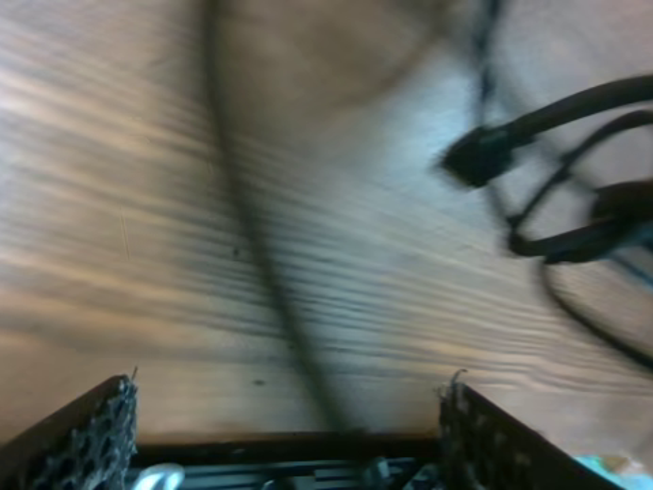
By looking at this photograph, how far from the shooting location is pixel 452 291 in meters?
0.32

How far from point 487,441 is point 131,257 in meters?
0.18

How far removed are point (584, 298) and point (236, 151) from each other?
351 millimetres

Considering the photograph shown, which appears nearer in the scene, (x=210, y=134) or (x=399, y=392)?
(x=210, y=134)

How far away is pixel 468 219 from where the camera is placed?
11.18 inches

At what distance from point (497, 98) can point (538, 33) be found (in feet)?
0.11

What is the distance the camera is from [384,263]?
0.28 meters

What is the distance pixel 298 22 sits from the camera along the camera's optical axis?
0.18 metres

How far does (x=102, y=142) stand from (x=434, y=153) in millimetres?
164

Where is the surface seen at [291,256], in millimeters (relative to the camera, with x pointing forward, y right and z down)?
(246, -20, 6)

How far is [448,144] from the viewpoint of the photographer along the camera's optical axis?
0.24 meters

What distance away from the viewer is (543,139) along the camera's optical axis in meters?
0.27

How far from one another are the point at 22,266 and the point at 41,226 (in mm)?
23

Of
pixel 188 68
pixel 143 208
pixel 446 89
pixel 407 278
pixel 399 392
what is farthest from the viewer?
pixel 399 392

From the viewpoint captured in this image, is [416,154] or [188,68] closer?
[188,68]

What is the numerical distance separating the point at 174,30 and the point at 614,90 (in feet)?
0.82

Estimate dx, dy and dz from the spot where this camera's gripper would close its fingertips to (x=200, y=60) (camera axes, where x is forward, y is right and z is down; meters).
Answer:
(0.075, -0.042, -0.106)

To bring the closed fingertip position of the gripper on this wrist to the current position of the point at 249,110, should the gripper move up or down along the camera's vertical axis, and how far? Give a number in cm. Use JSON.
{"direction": "up", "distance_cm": 9.2}

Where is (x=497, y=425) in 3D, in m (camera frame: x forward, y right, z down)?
(0.076, 0.029, 0.030)

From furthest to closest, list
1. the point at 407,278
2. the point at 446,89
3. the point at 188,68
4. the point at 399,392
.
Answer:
the point at 399,392 → the point at 407,278 → the point at 446,89 → the point at 188,68

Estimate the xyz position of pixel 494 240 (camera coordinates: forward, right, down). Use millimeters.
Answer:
(306, 113, -3)

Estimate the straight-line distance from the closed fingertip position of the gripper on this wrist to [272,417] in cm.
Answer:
25.7

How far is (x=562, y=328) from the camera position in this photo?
42.3cm

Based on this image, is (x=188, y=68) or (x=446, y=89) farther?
(x=446, y=89)

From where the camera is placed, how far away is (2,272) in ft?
0.61

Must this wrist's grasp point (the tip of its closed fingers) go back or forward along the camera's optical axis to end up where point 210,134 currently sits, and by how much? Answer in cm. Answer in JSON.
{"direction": "forward", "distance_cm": 9.3}

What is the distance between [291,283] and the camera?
0.26 m
